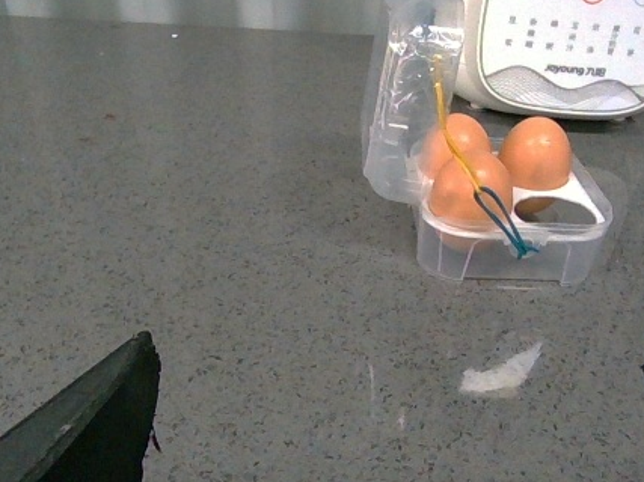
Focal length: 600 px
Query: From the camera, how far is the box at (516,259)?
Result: 0.31m
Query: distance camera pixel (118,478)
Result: 0.09m
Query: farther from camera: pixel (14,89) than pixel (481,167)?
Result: yes
